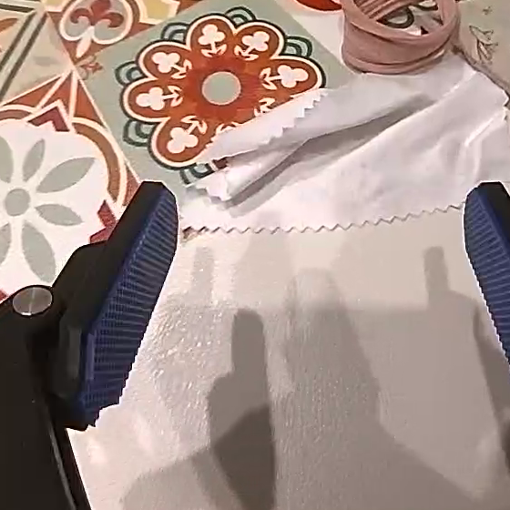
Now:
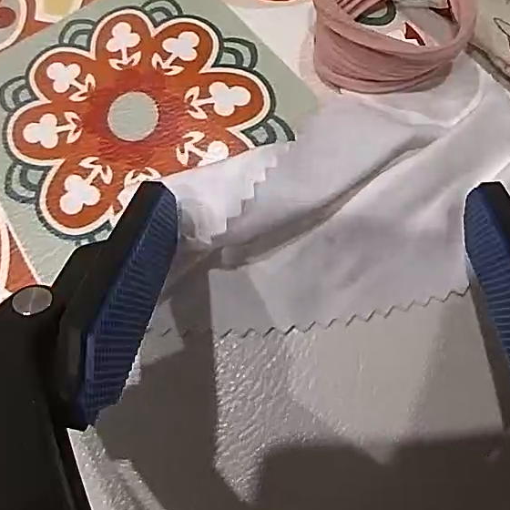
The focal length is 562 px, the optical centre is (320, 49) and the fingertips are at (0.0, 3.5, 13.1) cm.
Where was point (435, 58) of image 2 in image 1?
[427, 44]
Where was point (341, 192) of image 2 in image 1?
[365, 128]
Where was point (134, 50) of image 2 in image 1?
[220, 43]
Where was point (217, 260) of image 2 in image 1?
[276, 176]
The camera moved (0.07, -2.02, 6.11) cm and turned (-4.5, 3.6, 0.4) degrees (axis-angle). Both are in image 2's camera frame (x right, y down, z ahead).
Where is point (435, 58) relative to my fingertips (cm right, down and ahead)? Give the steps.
In image 1: (427, 44)
Lens distortion: small
Without the rotation = (427, 44) rotated by (4.5, -3.6, -0.4) degrees = (391, -1)
Disparity in y = -1 - 58 = -59 px
Pixels from centre = -1 - 49 = -50 px
Depth = (focal length · move down - pixels from centre · move ahead) / disparity = (562 · (-2.02) - (-50) · 6.11) / (-59) = (-1135.24 - (-305.5)) / (-59) = -829.74 / (-59) = 14.1 cm
Right of the camera = (x - centre x) · depth / focal length = (435 - 320) · 14.1 / 562 = 2.9 cm
Down from the camera = (y - centre y) · depth / focal length = (58 - 49) · 14.1 / 562 = 0.2 cm
From the fingertips = (right, down, depth) - fingertips = (2.9, 0.2, 14.1) - (0.0, 3.5, 13.1) = (2.9, -3.3, 1.0) cm
Between the fingers? no
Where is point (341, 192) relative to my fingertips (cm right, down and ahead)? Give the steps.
In image 1: (365, 128)
Lens distortion: small
Without the rotation = (365, 128) rotated by (4.5, -3.6, -0.4) degrees = (330, 83)
Disparity in y = 83 - 192 = -109 px
Pixels from centre = 83 - 49 = 34 px
Depth = (focal length · move down - pixels from centre · move ahead) / disparity = (562 · (-2.02) - 34 · 6.11) / (-109) = (-1135.24 - 207.74) / (-109) = -1342.98 / (-109) = 12.3 cm
Right of the camera = (x - centre x) · depth / focal length = (341 - 320) · 12.3 / 562 = 0.5 cm
Down from the camera = (y - centre y) · depth / focal length = (192 - 49) · 12.3 / 562 = 3.1 cm
From the fingertips = (right, down, depth) - fingertips = (0.5, 3.1, 12.3) - (0.0, 3.5, 13.1) = (0.5, -0.4, -0.8) cm
Between the fingers? yes
